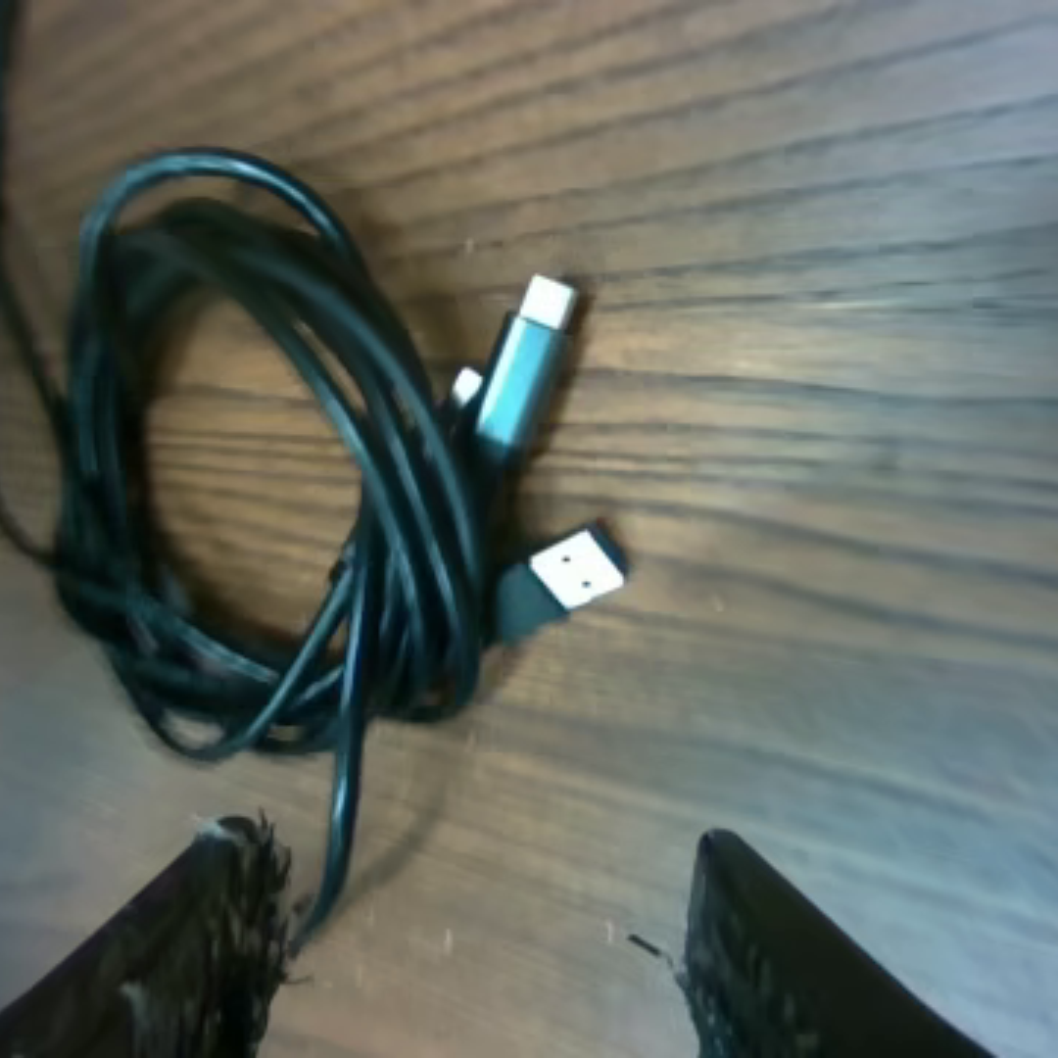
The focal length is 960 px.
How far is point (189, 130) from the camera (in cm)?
20.2
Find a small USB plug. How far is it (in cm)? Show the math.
Location: (571, 571)
Opposite edges: (492, 616), (619, 547)
Size in pixels = √((619 − 492)² + (616 − 547)²) = 145 px
Physical size ≈ 2.7 cm
Depth = focal length × physical size ÷ size in pixels = 960 × 2.7 ÷ 145 = 17.9 cm
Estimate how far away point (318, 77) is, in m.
0.18
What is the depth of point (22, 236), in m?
0.24
